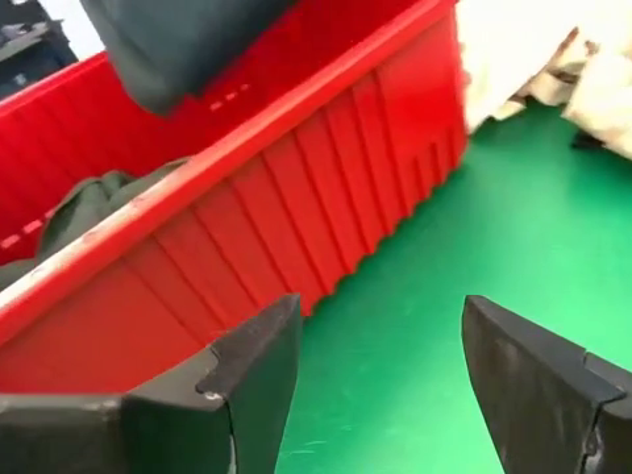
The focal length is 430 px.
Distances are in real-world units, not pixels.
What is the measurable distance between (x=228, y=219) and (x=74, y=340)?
0.386 feet

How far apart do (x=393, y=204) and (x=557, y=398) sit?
0.364 metres

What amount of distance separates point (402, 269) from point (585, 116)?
0.248 meters

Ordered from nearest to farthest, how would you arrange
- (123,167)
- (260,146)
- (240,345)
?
(240,345), (260,146), (123,167)

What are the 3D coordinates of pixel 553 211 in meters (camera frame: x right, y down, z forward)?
(0.239, -0.026, 0.416)

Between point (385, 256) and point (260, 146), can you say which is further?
point (385, 256)

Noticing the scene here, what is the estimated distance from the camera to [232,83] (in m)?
0.702

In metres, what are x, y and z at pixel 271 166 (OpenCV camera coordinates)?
(-0.030, -0.049, 0.298)

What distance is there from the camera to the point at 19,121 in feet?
1.790

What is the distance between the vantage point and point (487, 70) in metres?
0.526

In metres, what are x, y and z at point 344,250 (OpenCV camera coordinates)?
(0.026, 0.013, 0.388)

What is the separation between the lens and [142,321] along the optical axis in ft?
0.931

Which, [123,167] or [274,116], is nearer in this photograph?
[274,116]

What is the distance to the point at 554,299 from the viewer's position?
0.350 metres

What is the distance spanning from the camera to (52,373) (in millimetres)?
256

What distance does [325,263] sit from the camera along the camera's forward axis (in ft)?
1.253

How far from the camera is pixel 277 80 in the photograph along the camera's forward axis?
0.745 meters

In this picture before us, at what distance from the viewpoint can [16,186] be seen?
0.568 m

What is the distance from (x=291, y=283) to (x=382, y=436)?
14.0 cm

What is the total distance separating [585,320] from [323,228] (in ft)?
0.735

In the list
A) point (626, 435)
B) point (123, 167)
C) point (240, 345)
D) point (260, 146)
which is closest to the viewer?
point (626, 435)

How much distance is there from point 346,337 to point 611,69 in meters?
0.395

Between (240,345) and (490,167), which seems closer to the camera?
(240,345)
